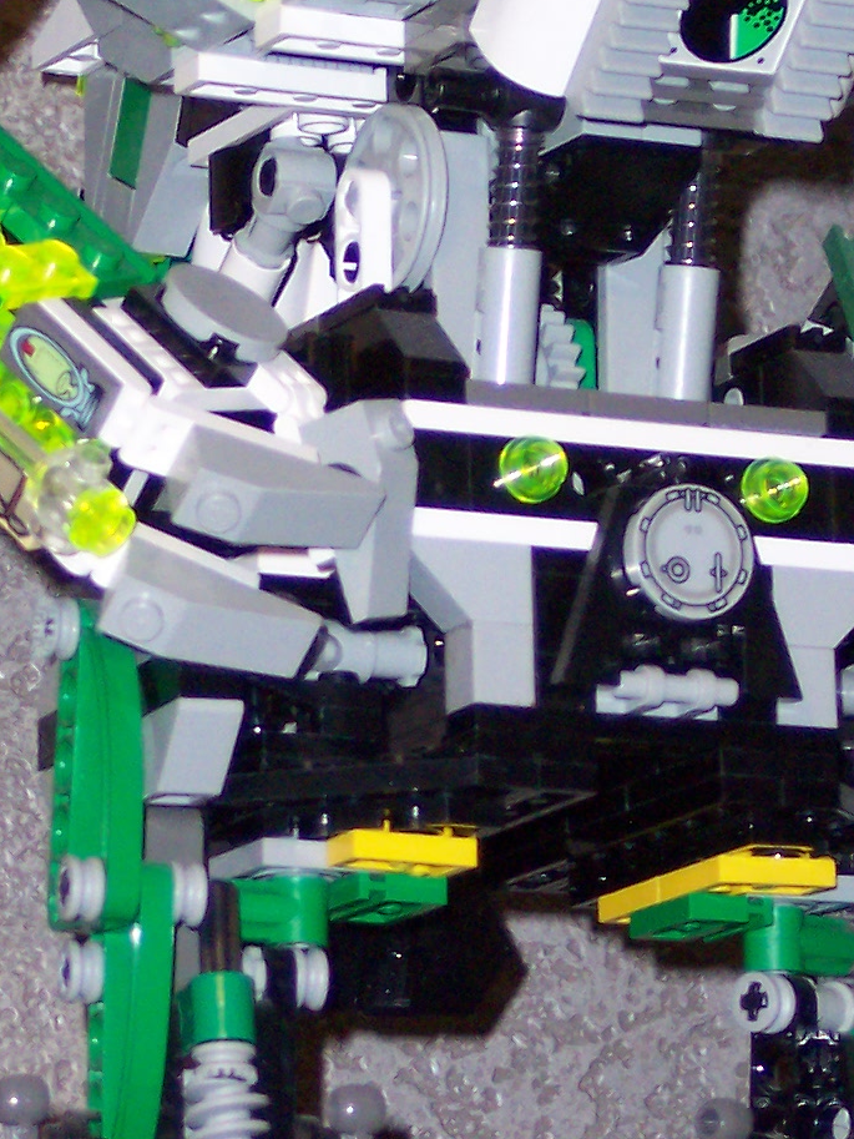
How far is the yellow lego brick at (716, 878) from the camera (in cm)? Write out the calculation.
Edge pixels: (599, 897), (834, 861)
Actual size ≈ 2.9 cm
Apparent size = √((834 - 599)² + (897 - 861)²) = 238 px
Focal length ≈ 7050 px
Distance from the camera = focal length · actual size / apparent size = 7050 · 2.9 / 238 = 85.9 cm
